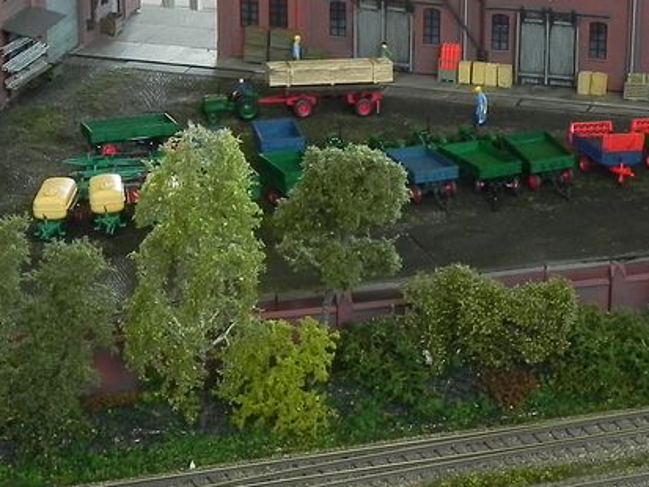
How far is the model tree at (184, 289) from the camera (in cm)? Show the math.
Endpoints: (219, 129), (184, 419)
Physical span ≈ 12.0 cm
Apparent span = √((219 − 184)² + (419 − 129)²) = 292 px
Focal length ≈ 2700 px
Distance from the camera = focal length × physical span ÷ apparent span = 2700 × 12.0 ÷ 292 = 111.0 cm
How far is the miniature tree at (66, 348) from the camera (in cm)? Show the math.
Endpoints: (88, 241), (35, 456)
Physical span ≈ 9.0 cm
Apparent span = √((88 − 35)² + (456 − 241)²) = 221 px
Distance from the camera = focal length × physical span ÷ apparent span = 2700 × 9.0 ÷ 221 = 110.0 cm
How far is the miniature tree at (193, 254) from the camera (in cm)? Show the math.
Endpoints: (219, 129), (184, 418)
Physical span ≈ 12.0 cm
Apparent span = √((219 − 184)² + (418 − 129)²) = 291 px
Distance from the camera = focal length × physical span ÷ apparent span = 2700 × 12.0 ÷ 291 = 111.3 cm
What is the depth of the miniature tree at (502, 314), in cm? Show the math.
Endpoints: (404, 310), (574, 329)
Physical span ≈ 7.3 cm
Apparent span = √((574 − 404)² + (329 − 310)²) = 171 px
Distance from the camera = focal length × physical span ÷ apparent span = 2700 × 7.3 ÷ 171 = 115.3 cm
